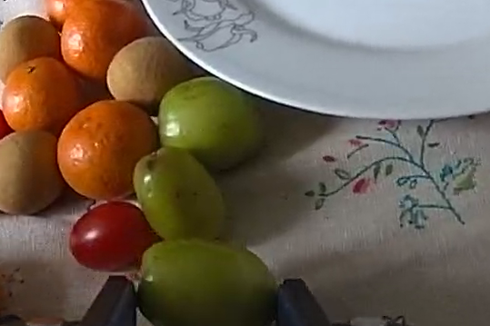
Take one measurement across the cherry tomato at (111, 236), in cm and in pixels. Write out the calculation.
Actual span ≈ 2.5 cm
Edge pixels: (89, 269), (135, 204)
Apparent span = √((135 - 89)² + (269 - 204)²) = 80 px
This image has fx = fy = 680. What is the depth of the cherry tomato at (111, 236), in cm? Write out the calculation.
Distance from the camera = focal length × actual span / apparent span = 680 × 2.5 / 80 = 21.2 cm
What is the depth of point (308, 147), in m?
0.208
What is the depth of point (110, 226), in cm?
19.8
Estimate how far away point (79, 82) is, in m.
0.239
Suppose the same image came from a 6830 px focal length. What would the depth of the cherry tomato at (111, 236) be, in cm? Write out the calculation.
Distance from the camera = focal length × actual span / apparent span = 6830 × 2.5 / 80 = 213.4 cm
